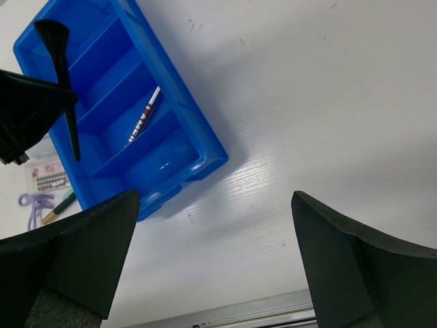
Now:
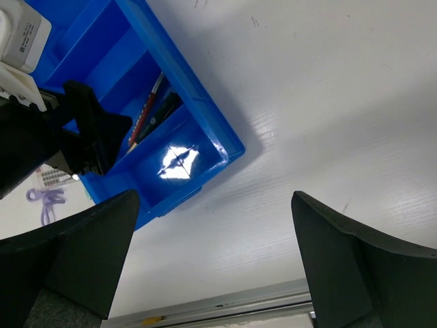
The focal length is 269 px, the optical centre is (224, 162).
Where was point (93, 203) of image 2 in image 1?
[81, 209]
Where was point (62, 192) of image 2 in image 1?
[52, 197]
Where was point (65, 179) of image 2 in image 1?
[58, 184]
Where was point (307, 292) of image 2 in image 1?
[285, 309]
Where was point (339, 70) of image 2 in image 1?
[317, 85]
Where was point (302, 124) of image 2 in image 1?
[282, 135]
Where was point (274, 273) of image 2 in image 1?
[252, 287]
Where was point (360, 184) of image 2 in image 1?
[338, 194]
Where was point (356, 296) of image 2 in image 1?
on the gripper
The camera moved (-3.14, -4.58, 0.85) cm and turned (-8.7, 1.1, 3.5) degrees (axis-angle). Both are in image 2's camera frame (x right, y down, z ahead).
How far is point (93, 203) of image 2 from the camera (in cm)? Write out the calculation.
Same point in image 1: (81, 209)
Lens distortion: small
With the camera's turn undone = (81, 209) rotated by (8.7, -1.1, -3.5) degrees = (79, 177)
Shift in y = 177 - 203 = -26 px
Pixels from centre = 177 - 162 = 15 px
Depth = (focal length × move down - pixels from centre × move ahead) / shift = (269 × (-4.58) - 15 × 0.85) / (-26) = (-1232.02 - 12.75) / (-26) = -1244.77 / (-26) = 47.9 cm
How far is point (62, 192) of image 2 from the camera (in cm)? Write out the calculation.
Same point in image 1: (52, 197)
Lens distortion: small
With the camera's turn undone = (52, 197) rotated by (8.7, -1.1, -3.5) degrees = (48, 167)
Shift in y = 167 - 192 = -25 px
Pixels from centre = 167 - 162 = 5 px
Depth = (focal length × move down - pixels from centre × move ahead) / shift = (269 × (-4.58) - 5 × 0.85) / (-25) = (-1232.02 - 4.25) / (-25) = -1236.27 / (-25) = 49.5 cm
